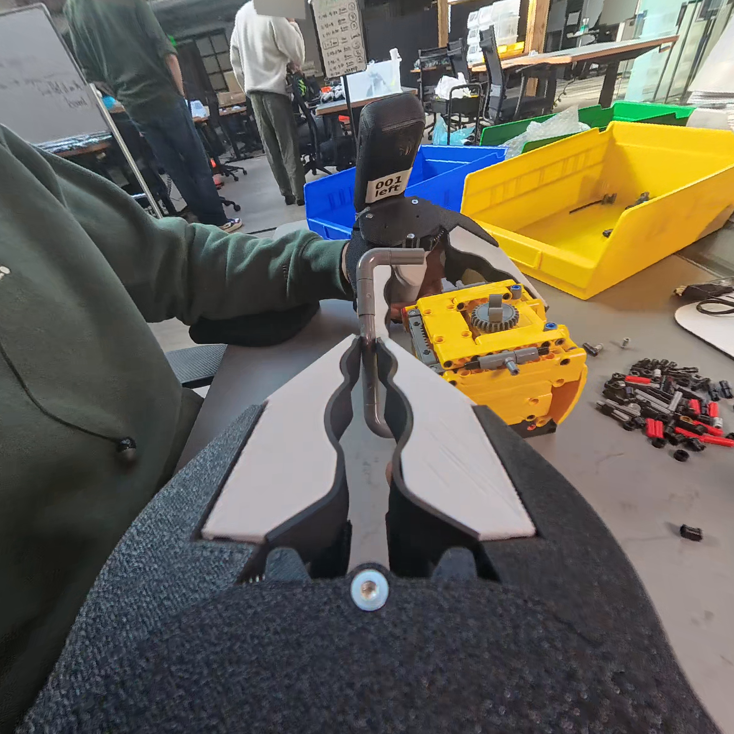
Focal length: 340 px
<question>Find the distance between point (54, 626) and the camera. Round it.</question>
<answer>Roughly 20cm.</answer>
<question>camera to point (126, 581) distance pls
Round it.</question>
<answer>Roughly 6cm.</answer>
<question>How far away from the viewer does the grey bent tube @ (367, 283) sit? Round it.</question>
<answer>Roughly 15cm.</answer>
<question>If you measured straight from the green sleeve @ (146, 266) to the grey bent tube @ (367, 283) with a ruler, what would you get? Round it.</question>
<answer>Roughly 34cm.</answer>
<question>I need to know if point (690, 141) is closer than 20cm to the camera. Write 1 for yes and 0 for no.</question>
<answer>0</answer>
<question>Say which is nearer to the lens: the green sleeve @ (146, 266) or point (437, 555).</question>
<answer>Point (437, 555).</answer>
